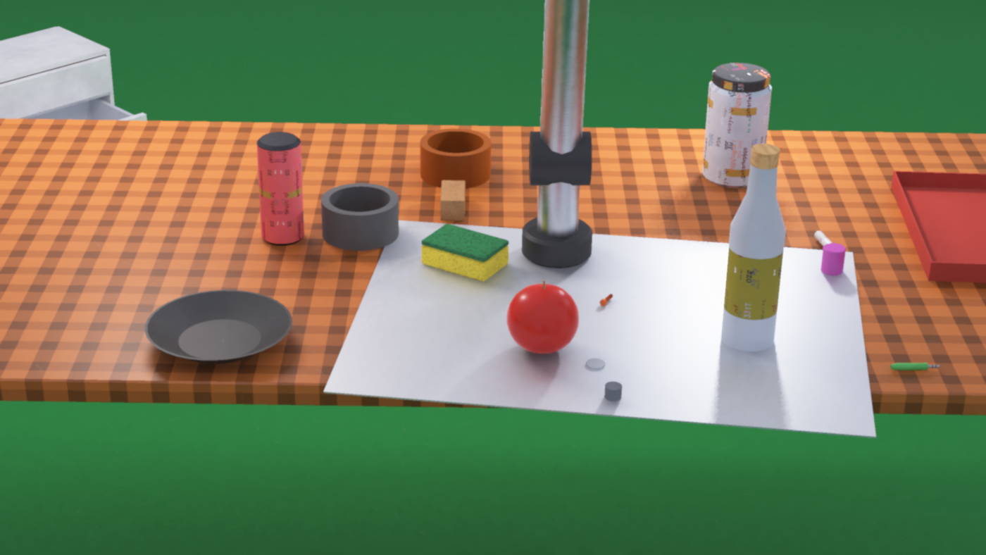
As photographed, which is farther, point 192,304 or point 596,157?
point 596,157

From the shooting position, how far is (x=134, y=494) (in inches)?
109.35

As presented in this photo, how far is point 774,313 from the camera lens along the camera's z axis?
1.90 metres

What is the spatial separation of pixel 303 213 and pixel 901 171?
803 millimetres

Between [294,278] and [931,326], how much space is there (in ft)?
2.45

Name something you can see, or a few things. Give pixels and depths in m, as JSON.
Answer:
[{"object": "plate", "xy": [218, 325], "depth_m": 1.938}, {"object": "cylinder", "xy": [833, 259], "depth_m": 2.066}]

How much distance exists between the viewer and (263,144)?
2.07m

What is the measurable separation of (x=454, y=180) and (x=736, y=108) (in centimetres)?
38.0

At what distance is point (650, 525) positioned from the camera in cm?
272.4

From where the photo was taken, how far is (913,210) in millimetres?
2243

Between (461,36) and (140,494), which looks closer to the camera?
(140,494)

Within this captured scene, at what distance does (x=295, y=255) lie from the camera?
2.11 meters

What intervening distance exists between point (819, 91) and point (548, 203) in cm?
252.6

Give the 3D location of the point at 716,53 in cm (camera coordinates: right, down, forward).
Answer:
(60.9, -61.1, 468.3)

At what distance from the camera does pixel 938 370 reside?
6.178 ft

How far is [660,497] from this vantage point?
9.167 feet

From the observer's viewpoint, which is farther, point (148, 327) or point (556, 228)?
point (556, 228)

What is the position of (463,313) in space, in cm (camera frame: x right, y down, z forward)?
(-3.4, 4.2, 197.7)
